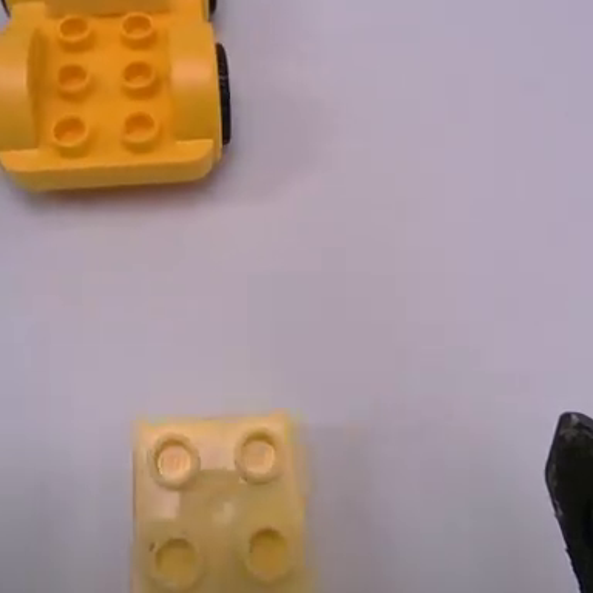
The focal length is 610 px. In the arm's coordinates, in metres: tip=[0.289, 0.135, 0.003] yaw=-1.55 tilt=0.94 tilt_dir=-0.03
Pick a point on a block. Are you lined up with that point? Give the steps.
Block: pixel (218, 481)
Going straight down, the gripper lands at: (246, 467)
Offset right in the image: about -0.005 m
Offset up in the image: about -0.002 m
Image right, in the arm's axes = (cos(yaw), sin(yaw)) = (cos(-1.55), sin(-1.55)) = (0.021, -1.000)
Image up, in the arm's axes = (-sin(yaw), cos(yaw)) = (1.000, 0.021)
Move = offset right * image right + offset up * image up = -0.005 * (0.021, -1.000) + (-0.002) * (1.000, 0.021) = (-0.002, 0.005) m
Goal = tip + move = (0.289, 0.135) + (-0.002, 0.005) = (0.287, 0.140) m
Length of the move = sqrt((-0.002)^2 + 0.005^2) = 0.005 m
Lined up (within 0.02 m)? 0.005 < 0.02, so yes
